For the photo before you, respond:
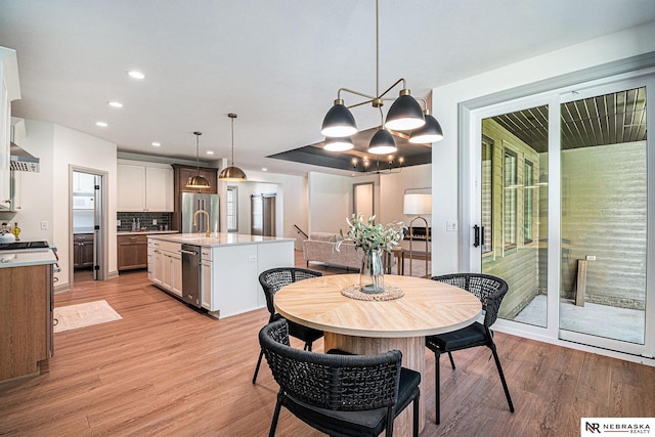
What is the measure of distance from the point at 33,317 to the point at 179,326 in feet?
4.20

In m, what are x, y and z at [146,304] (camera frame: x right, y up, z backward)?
(-2.44, -1.16, -4.23)

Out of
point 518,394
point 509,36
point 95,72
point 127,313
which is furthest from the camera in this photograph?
point 127,313

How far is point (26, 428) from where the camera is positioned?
179 centimetres

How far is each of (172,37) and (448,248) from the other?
122 inches

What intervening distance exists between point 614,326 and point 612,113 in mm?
1782

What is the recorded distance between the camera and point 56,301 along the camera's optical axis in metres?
4.34

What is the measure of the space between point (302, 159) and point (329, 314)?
271 inches

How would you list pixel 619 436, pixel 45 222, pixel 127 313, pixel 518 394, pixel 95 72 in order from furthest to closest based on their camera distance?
pixel 45 222
pixel 127 313
pixel 95 72
pixel 518 394
pixel 619 436

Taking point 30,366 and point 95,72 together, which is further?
point 95,72

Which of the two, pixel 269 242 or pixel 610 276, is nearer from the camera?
pixel 610 276

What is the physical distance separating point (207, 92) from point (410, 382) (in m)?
3.44

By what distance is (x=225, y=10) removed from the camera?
209cm

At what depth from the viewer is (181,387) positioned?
2.21m

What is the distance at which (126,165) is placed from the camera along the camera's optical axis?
6453 mm

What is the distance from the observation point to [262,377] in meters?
2.34

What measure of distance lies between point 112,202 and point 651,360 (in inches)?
291

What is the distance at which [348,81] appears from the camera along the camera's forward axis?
318 centimetres

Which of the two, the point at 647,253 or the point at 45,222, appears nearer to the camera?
the point at 647,253

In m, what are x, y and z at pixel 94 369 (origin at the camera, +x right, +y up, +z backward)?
(-1.82, -1.19, -2.46)

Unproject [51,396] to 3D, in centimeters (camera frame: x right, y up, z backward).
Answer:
(-185, -119, -210)

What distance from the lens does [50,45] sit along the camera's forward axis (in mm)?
2480

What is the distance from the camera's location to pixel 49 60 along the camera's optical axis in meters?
2.73
